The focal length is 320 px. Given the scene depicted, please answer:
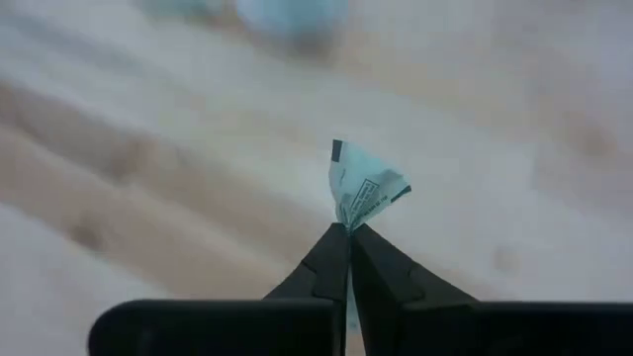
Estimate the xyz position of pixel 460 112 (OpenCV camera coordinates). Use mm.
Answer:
(91, -43, 204)

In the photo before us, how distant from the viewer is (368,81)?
0.215 meters

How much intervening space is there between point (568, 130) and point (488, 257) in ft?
0.314

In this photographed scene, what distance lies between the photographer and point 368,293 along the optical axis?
80 mm

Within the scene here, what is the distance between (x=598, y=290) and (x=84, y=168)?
31.8 cm

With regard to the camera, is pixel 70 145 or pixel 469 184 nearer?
pixel 469 184

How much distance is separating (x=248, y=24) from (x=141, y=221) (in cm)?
15.7

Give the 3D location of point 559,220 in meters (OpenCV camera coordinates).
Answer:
(0.138, 0.023, 0.182)

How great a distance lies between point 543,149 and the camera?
19.3 centimetres

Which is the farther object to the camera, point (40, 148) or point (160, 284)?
point (40, 148)

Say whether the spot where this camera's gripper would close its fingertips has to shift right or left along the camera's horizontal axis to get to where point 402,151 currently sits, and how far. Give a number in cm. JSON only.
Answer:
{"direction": "right", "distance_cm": 4.2}

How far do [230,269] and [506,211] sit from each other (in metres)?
0.165

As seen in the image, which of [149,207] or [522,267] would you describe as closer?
[522,267]

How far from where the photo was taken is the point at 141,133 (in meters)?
0.218

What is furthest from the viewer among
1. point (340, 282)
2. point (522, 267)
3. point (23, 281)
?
point (23, 281)

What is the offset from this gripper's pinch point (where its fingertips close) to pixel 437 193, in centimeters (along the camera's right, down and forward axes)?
(6.1, -1.1, 8.2)

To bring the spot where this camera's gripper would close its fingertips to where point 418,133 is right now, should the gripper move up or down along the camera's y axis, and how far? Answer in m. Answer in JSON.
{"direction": "up", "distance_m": 0.048}

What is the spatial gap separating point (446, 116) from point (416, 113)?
19 mm

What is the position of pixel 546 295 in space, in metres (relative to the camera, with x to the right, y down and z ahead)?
(0.124, 0.062, 0.172)

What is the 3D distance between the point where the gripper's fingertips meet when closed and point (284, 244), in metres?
0.089

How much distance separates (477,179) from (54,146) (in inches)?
11.04

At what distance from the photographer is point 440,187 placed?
192 mm

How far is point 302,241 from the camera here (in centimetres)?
19.0

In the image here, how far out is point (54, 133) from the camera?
224 millimetres

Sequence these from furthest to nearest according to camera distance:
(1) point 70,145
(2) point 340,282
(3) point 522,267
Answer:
(1) point 70,145 → (3) point 522,267 → (2) point 340,282

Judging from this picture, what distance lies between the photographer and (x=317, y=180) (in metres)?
0.199

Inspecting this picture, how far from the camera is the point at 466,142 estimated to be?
19.8 cm
